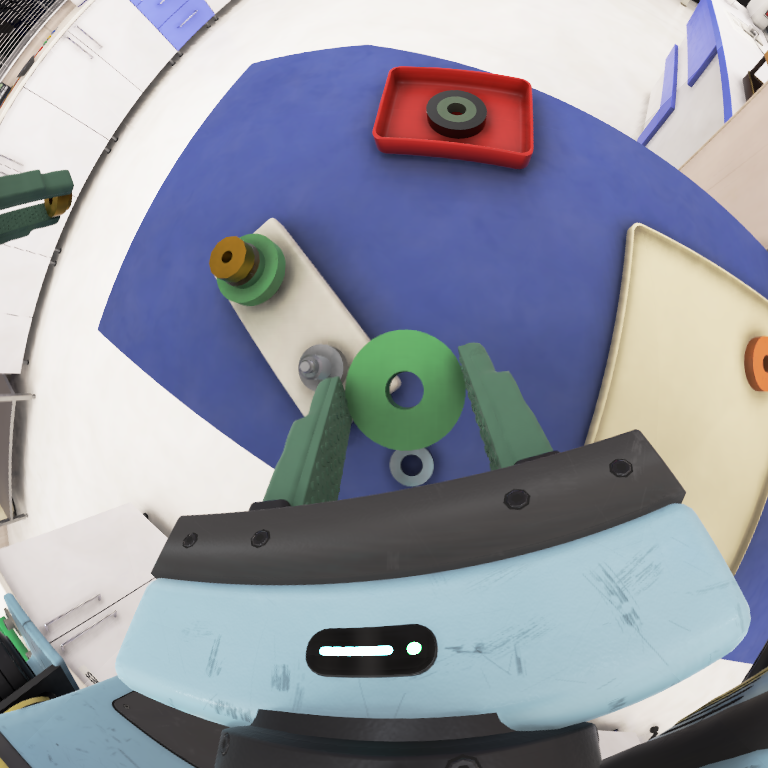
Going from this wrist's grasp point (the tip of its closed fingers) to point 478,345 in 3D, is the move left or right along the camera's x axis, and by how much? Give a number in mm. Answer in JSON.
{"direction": "right", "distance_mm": 30}

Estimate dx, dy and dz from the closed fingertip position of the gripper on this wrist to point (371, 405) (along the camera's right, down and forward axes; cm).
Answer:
(-1.4, 1.1, -0.2)

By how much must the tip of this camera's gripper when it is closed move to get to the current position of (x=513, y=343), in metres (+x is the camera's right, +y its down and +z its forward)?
(0.087, -0.028, 0.091)

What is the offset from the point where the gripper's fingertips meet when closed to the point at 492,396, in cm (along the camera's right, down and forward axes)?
(2.5, 0.5, -4.8)

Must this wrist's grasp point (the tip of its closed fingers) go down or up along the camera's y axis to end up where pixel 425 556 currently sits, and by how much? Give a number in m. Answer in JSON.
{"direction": "down", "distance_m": 0.029}

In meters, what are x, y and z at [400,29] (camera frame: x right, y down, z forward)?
(0.085, -1.829, 1.138)

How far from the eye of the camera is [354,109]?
10.26 inches

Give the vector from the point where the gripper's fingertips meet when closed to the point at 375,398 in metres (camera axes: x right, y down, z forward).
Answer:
(-0.012, 0.008, -0.002)

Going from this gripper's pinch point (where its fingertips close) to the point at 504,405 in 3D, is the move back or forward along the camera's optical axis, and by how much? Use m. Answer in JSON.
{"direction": "back", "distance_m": 0.053}

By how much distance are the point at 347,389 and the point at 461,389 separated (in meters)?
0.05

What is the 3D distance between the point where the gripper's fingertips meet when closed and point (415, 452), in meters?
0.11

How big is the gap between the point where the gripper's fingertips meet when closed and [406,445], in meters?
0.03

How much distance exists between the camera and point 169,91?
4.509 feet

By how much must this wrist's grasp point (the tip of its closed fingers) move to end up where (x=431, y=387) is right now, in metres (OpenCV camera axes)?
(0.012, 0.003, -0.006)

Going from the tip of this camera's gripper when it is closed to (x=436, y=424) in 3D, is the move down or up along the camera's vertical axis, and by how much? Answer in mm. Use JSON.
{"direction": "down", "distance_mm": 19}

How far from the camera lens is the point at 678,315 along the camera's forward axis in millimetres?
214

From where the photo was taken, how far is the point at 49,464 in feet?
5.06

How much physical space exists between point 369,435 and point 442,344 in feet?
0.17

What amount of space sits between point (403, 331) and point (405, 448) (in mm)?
50

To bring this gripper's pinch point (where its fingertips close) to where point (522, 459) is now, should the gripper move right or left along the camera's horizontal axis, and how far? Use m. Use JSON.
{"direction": "right", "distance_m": 0.025}
